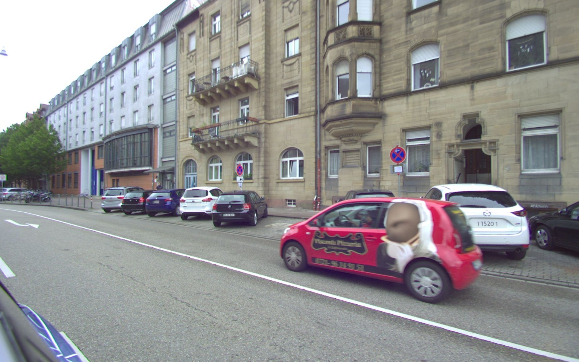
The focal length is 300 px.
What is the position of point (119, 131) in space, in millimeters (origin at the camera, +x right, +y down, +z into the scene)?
(-19896, -5615, 36129)

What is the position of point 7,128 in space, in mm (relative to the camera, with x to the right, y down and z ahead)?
(-54774, -9921, 59392)

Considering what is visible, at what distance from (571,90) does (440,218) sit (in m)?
10.1

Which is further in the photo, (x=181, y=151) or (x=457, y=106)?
(x=181, y=151)

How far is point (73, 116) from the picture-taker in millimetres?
49258

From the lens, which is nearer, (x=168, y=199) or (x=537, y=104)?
(x=537, y=104)

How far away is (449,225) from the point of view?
4108 mm

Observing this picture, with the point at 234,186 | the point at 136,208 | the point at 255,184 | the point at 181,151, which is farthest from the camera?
the point at 181,151

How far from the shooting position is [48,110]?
6368cm

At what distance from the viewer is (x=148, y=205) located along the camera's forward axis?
16.0 metres

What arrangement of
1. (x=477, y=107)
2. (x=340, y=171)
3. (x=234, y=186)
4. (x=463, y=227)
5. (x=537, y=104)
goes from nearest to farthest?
(x=463, y=227) < (x=537, y=104) < (x=477, y=107) < (x=340, y=171) < (x=234, y=186)

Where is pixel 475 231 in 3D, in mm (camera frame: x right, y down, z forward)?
(2412, 639, 3814)

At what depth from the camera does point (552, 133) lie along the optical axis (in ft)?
35.0

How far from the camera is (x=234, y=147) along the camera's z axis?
20.6 meters

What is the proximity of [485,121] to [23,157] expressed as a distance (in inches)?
2149

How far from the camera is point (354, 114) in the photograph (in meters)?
14.2

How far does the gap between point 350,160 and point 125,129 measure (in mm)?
29539

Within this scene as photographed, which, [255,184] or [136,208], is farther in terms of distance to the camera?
[255,184]

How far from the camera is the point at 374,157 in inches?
603

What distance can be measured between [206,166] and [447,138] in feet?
55.0

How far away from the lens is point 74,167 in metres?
47.6

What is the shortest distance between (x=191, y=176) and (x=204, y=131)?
438 centimetres

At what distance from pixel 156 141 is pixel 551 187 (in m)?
29.6
